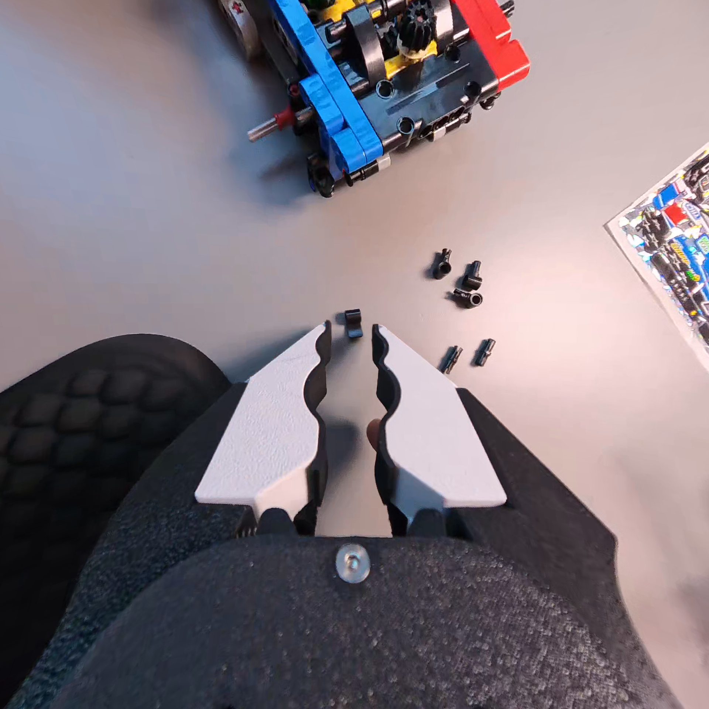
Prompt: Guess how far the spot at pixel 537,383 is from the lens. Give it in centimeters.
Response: Approximately 17.2 centimeters.

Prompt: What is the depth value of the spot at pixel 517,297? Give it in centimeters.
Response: The camera is 17.1 centimeters from the spot at pixel 517,297.

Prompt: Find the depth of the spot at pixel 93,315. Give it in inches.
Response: Maybe 5.9 inches.

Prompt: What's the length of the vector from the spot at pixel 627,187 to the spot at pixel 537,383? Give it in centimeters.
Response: That's roughly 13.1 centimeters.

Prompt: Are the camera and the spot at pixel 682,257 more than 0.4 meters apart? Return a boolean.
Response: False

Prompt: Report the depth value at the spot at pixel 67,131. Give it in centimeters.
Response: It's 14.9 centimeters away.

